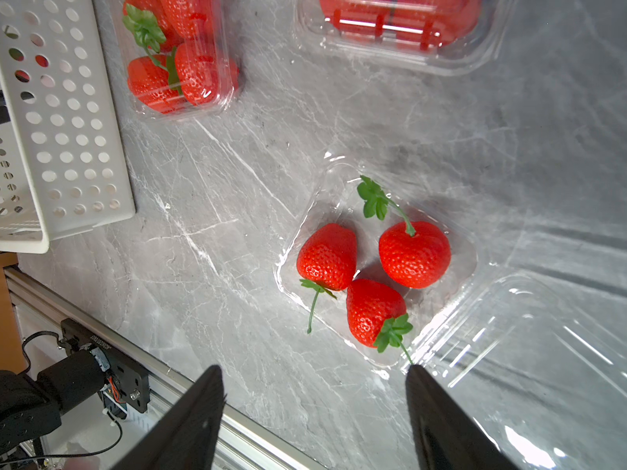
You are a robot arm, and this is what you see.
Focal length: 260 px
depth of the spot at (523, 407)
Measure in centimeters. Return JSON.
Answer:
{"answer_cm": 16.9}
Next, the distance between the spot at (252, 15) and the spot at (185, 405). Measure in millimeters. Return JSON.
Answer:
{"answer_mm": 223}
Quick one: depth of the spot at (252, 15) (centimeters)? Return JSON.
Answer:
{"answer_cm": 18.7}
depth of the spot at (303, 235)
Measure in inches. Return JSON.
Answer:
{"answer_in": 8.3}
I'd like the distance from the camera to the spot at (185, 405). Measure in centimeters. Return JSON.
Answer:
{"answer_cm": 7.6}
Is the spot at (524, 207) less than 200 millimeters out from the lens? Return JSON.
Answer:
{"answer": true}
